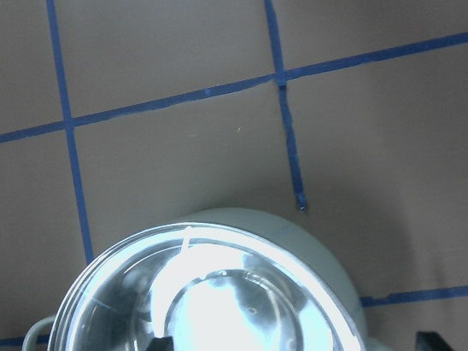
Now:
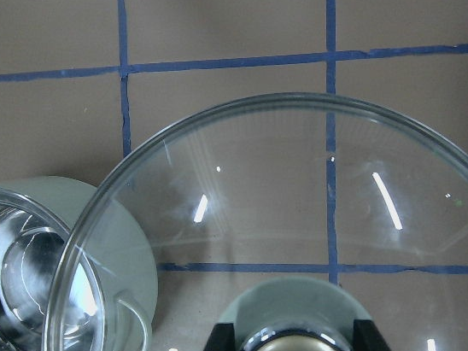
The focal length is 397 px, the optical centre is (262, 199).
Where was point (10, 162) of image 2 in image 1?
[152, 204]
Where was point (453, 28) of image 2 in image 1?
out of view
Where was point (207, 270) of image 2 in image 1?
[416, 300]
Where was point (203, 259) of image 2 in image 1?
[409, 287]
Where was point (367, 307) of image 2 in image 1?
out of view
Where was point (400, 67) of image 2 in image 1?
out of view
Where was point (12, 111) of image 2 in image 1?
[149, 145]
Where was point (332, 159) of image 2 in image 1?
out of view
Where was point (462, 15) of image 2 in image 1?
out of view
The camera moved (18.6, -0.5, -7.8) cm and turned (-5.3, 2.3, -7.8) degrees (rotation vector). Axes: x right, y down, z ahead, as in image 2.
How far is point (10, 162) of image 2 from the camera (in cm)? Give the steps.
Same point in image 1: (152, 204)
Lens distortion: small
Corrected for the turn = (152, 204) rotated by (5.3, -2.3, 7.8) degrees = (137, 151)
Parallax in x = 137 − 10 = 127 px
Pixels from centre = 137 − 262 = -125 px
Depth = (focal length × move right − pixels from centre × move ahead) ÷ parallax = (397 × 18.6 − (-125) × (-7.8)) ÷ 127 = (7384.2 − 975) ÷ 127 = 6409.2 ÷ 127 = 50.5 cm
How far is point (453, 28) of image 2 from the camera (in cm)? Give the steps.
Same point in image 1: out of view, so can't triangulate
Depth by eye ≈ 41.5 cm
